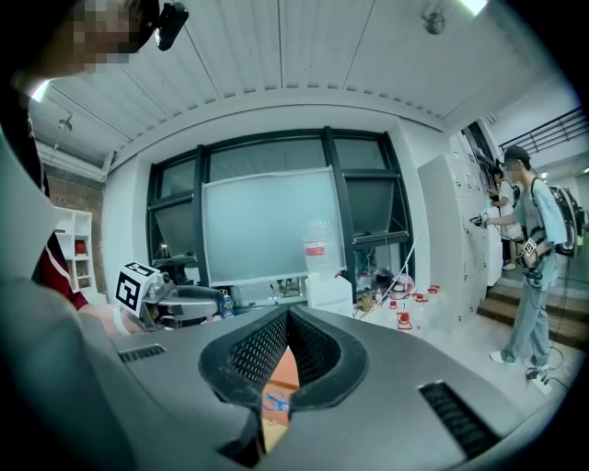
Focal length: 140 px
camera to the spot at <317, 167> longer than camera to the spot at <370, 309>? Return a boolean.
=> true
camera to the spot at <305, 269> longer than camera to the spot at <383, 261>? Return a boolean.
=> false
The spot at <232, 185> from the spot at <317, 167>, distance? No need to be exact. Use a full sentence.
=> Between the spot at <232, 185> and the spot at <317, 167>, the distance is 3 feet.
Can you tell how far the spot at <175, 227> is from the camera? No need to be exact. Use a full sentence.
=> In this image, the depth of the spot at <175, 227> is roughly 5 feet.
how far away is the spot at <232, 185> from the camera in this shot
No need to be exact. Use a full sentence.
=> The scene depth at the spot at <232, 185> is 5 feet.
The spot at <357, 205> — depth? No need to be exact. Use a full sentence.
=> The spot at <357, 205> is at a depth of 5 feet.
